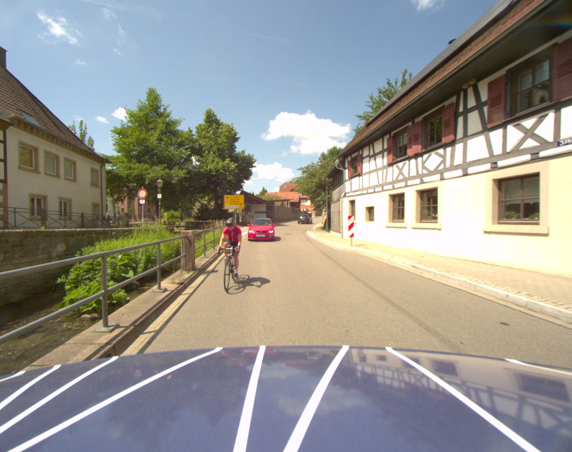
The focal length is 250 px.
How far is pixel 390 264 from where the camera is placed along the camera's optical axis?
8467mm

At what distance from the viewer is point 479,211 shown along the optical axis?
7.22 m

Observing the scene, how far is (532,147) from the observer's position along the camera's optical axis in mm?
6145

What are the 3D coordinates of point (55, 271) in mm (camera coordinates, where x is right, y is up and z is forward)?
(-7048, -1404, 6848)

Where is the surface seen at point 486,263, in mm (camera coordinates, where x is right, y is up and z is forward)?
(5243, -988, 7073)

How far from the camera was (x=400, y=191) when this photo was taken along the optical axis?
10438mm

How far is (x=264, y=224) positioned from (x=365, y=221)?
22.6 feet

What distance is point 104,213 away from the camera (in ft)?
68.4

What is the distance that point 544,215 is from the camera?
5.83 m

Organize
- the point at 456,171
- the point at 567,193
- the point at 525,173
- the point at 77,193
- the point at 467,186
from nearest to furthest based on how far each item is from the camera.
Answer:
the point at 567,193 < the point at 525,173 < the point at 467,186 < the point at 456,171 < the point at 77,193

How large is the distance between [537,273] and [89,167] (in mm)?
25690

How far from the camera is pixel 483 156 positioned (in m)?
7.25

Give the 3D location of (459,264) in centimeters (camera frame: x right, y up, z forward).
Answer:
(495, -111, 767)

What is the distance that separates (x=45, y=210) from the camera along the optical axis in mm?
13986

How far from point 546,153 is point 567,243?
6.54 feet

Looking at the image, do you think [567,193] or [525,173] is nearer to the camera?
[567,193]

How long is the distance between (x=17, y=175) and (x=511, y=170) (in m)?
21.0

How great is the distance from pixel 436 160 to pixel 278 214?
3510cm

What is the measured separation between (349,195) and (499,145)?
8.86m

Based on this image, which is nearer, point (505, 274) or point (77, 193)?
point (505, 274)

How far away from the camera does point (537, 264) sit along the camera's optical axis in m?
5.96

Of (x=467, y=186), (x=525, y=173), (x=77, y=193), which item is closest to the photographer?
(x=525, y=173)

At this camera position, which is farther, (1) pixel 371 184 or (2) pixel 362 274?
(1) pixel 371 184
